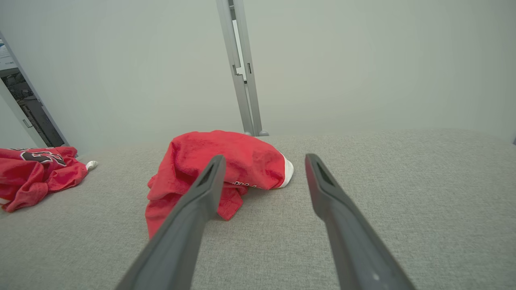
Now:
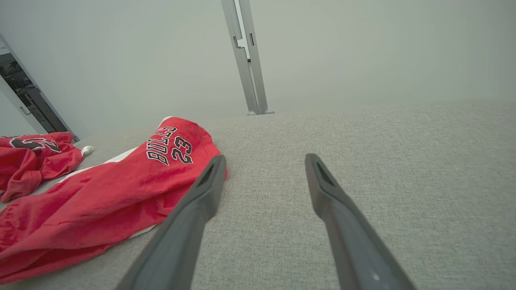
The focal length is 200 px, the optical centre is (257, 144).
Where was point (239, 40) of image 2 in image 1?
[238, 68]
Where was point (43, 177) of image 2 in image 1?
[49, 189]
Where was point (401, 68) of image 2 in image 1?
[383, 98]
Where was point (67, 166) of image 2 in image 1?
[73, 180]
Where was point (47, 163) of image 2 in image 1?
[54, 176]
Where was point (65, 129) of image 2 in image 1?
[62, 143]
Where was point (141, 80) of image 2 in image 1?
[143, 99]
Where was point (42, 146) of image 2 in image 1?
[50, 159]
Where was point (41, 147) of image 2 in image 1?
[49, 160]
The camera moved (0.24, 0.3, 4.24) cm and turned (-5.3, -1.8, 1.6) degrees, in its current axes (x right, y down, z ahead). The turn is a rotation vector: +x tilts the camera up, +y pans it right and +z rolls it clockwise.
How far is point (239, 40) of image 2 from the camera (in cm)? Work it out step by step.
In image 1: (238, 68)
Lens distortion: small
With the camera's turn undone = (238, 68) rotated by (5.3, 1.8, -1.6) degrees = (241, 47)
Disparity in y = 47 - 40 = 7 px, too small to triangulate
Depth: about 64.1 cm
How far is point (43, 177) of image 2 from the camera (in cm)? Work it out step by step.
In image 1: (49, 189)
Lens distortion: too large to triangulate
Depth: about 35.9 cm
